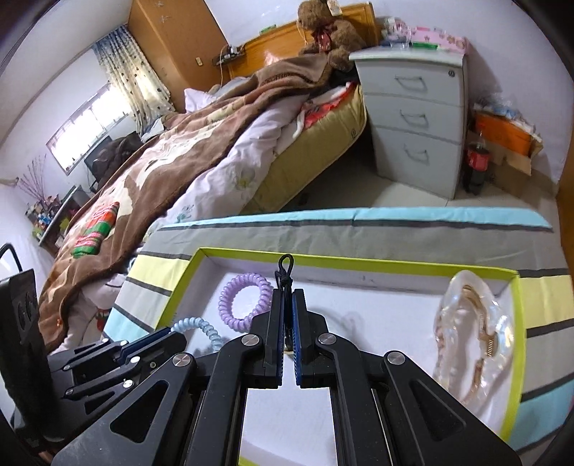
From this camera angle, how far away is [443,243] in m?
0.15

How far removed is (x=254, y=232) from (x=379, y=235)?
0.13m

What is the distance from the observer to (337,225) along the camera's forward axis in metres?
0.20

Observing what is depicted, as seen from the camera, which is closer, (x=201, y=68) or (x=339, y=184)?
(x=339, y=184)

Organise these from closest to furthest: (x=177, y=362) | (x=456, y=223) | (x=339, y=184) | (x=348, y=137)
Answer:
(x=177, y=362)
(x=456, y=223)
(x=348, y=137)
(x=339, y=184)

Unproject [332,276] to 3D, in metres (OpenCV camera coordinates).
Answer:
(0.035, 0.026, 0.162)

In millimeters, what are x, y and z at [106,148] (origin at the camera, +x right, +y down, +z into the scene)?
(-1876, -970, 1595)

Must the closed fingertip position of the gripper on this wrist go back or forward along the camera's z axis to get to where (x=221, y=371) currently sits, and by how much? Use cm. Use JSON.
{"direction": "back", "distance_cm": 7.0}

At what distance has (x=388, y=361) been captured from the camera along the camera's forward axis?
62 millimetres

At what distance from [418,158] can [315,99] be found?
0.45 metres

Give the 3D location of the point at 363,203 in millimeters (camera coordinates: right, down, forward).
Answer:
(325, -158, 872)

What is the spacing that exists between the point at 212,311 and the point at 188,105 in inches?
75.84

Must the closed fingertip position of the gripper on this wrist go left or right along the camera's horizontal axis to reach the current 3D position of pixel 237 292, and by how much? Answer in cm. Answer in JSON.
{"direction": "left", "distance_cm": 4.5}

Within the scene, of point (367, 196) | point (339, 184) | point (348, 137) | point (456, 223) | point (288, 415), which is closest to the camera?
point (288, 415)

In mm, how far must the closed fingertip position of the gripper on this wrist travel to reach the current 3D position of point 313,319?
38

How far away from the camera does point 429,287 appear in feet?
0.42

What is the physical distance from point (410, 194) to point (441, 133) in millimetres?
312

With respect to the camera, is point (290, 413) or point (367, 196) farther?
point (367, 196)

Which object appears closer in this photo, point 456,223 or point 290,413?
point 290,413

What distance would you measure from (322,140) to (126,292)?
0.69 meters

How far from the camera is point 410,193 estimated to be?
0.81 m

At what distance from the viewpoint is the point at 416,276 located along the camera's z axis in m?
0.13

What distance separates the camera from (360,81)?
1.998 feet

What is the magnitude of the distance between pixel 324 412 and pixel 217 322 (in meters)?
0.12

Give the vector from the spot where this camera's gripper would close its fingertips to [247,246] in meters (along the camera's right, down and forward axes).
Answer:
(-0.041, -0.031, 0.102)

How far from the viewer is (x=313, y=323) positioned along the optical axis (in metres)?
0.09

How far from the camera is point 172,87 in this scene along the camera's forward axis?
1.63 metres
